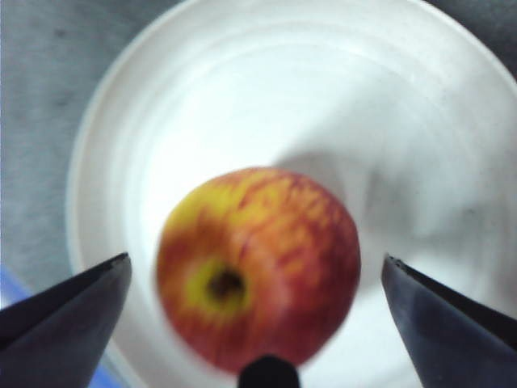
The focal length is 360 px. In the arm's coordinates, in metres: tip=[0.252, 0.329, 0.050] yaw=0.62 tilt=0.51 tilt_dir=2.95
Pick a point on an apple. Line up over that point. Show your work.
Apple: pixel (258, 267)
Where the gripper would land: (264, 263)
Error right in the image ≈ 0.008 m
Error up in the image ≈ 0.005 m
Image right, in the arm's axes = (cos(yaw), sin(yaw)) = (cos(0.62), sin(0.62)) = (0.814, 0.581)
Image up, in the arm's axes = (-sin(yaw), cos(yaw)) = (-0.581, 0.814)
Move = error right · image right + error up · image up = 0.008 · (0.814, 0.581) + 0.005 · (-0.581, 0.814) = (0.004, 0.009) m
Goal = tip + move = (0.252, 0.329) + (0.004, 0.009) = (0.256, 0.338) m
Length of the move = √(0.004² + 0.009²) = 0.010 m
Already lined up (within 0.02 m)? 0.010 < 0.02, so yes
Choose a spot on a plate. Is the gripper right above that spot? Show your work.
Plate: pixel (243, 97)
Where the gripper would land: (264, 263)
Error right in the image ≈ -0.023 m
Error up in the image ≈ 0.071 m
Image right, in the arm's axes = (cos(yaw), sin(yaw)) = (cos(0.62), sin(0.62)) = (0.814, 0.581)
Image up, in the arm's axes = (-sin(yaw), cos(yaw)) = (-0.581, 0.814)
Move = error right · image right + error up · image up = -0.023 · (0.814, 0.581) + 0.071 · (-0.581, 0.814) = (-0.060, 0.044) m
Goal = tip + move = (0.252, 0.329) + (-0.060, 0.044) = (0.192, 0.373) m
Length of the move = √((-0.060)² + 0.044²) = 0.074 m
Lined up (within 0.02 m)? 0.074 ≥ 0.02, so no
